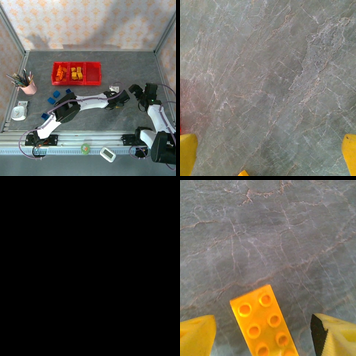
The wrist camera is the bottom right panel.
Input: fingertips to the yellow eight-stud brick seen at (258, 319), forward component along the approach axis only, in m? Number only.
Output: 0.006
